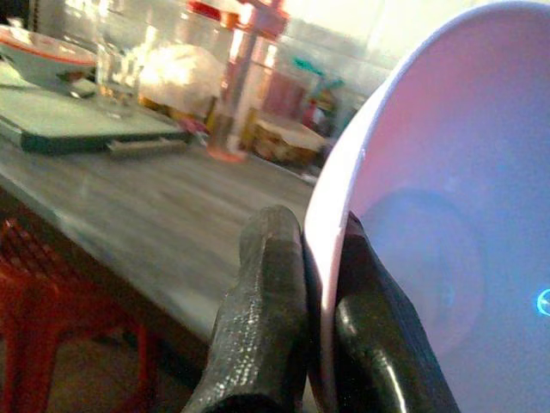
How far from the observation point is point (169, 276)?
273mm

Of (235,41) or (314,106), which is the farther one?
(314,106)

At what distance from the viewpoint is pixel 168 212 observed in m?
0.365

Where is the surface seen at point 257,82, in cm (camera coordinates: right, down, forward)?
(-3.2, -19.2, 55.6)

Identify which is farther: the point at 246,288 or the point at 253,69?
the point at 253,69

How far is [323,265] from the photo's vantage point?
0.214 feet

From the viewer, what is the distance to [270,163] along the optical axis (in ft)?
2.132

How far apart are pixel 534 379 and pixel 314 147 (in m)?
0.548

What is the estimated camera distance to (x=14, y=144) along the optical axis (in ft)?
1.309

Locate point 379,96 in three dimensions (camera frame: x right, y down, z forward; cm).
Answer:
(2.0, -2.1, 7.0)

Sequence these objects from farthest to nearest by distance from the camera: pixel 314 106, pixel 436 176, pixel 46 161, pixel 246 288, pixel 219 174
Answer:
pixel 314 106 > pixel 219 174 > pixel 46 161 > pixel 436 176 > pixel 246 288

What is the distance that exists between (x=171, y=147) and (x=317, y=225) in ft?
1.683

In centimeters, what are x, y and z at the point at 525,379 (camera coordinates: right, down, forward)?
(10.0, 7.1, 14.1)

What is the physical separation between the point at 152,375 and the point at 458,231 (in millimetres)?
862

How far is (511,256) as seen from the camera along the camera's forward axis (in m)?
0.148

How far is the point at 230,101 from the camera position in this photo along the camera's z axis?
567 millimetres

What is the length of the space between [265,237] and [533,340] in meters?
0.141

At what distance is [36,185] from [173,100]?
36.2 centimetres

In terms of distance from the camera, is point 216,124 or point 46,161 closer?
point 46,161

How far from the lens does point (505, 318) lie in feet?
0.484

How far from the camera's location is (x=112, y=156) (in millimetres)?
454

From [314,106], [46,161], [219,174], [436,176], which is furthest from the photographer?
[314,106]

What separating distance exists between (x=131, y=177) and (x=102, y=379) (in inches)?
28.56
